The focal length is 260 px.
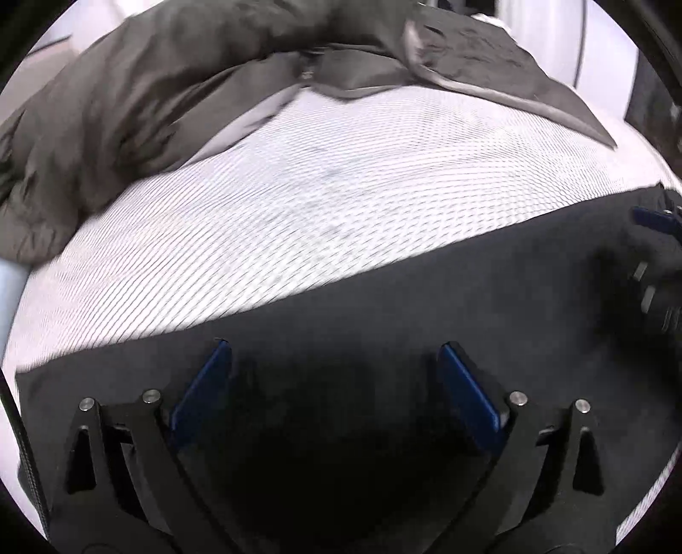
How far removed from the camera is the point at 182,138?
0.34 meters

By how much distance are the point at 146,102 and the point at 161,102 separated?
28 mm

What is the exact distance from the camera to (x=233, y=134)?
13.63 inches

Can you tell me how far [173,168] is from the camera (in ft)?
1.14

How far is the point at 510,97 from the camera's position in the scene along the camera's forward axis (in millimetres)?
338

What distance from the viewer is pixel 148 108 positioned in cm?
27.6

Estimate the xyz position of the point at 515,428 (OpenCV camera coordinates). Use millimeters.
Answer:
(52, 46, 53)

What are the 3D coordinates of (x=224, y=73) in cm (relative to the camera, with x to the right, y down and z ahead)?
(-18.8, -33.3, 32.1)

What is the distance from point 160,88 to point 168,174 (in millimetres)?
153

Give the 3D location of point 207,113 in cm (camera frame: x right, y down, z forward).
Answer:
(-20.9, -25.6, 33.3)

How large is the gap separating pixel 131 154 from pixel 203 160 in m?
0.15

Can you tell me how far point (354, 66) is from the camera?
372 mm

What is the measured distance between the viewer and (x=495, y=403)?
0.221ft

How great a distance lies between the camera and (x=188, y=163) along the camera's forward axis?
1.137 ft

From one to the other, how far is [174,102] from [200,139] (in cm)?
9.1

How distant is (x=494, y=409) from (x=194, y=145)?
466 mm

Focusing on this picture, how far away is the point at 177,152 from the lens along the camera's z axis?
1.124 feet
